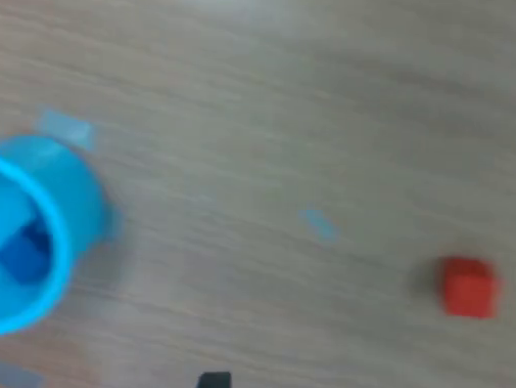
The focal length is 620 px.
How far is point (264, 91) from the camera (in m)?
0.35
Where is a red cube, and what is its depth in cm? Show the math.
Position in the image: (471, 284)
Endpoints: (470, 258), (470, 316)
Apparent span = 316 - 258 = 58 px
Physical span ~ 3.4 cm
Depth = focal length * physical span / apparent span = 620 * 3.4 / 58 = 36.3 cm
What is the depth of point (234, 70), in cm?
34.8
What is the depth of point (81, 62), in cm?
35.3
